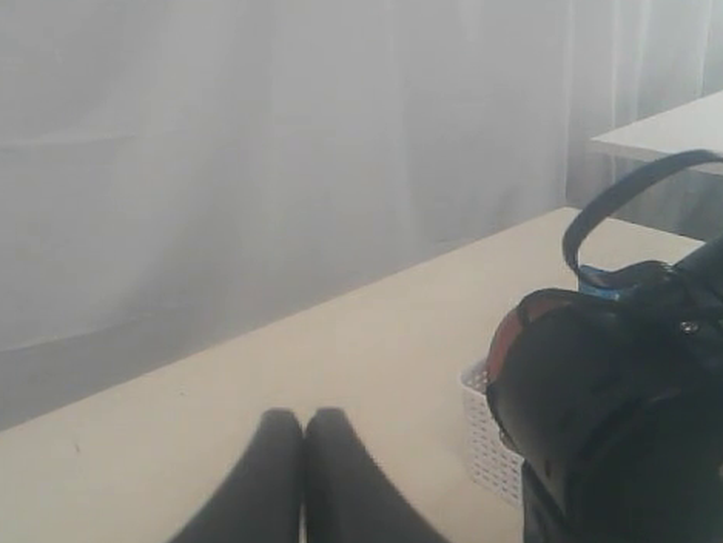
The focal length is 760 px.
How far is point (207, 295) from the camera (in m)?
1.127
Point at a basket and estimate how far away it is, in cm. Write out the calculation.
Position in the image: (494, 465)
Endpoints: (461, 374), (509, 501)
Size in pixels = √((509 − 461)² + (501 − 374)²) = 136 px
Physical size ≈ 10.1 cm
Distance from the camera = focal length × physical size ÷ size in pixels = 760 × 10.1 ÷ 136 = 56.4 cm
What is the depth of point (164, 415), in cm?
69.3
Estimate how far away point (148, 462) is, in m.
0.635
